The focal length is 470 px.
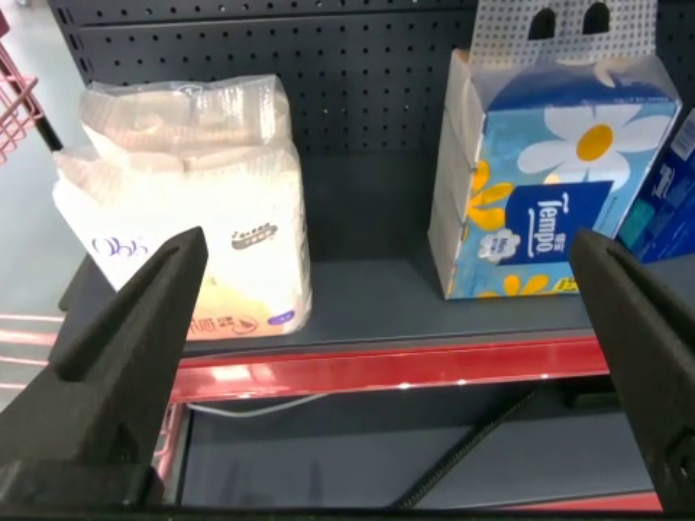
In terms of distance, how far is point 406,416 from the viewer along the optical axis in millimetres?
693

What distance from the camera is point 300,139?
21.49 inches

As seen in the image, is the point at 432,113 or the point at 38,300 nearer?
the point at 432,113

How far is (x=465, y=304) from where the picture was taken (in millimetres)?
414

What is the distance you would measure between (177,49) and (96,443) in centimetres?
49.4

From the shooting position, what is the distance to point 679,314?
3.64 inches

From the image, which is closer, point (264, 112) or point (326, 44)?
point (264, 112)

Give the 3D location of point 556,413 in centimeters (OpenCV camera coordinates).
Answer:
(30.9, 22.6, 70.2)

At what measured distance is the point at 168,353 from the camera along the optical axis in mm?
102

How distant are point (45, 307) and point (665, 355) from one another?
3.946 ft

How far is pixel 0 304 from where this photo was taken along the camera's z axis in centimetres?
105.9

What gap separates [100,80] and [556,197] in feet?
1.540

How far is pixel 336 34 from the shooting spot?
467 millimetres

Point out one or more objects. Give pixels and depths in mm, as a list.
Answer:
- wrapped toilet roll pack (200,188): 306 mm
- blue tissue pack (553,188): 330 mm

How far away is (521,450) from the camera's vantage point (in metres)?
0.670

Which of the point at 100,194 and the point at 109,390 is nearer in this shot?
the point at 109,390

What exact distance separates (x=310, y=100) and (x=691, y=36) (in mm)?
400

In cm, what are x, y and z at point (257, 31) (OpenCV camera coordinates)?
(-8.9, -22.4, 46.4)
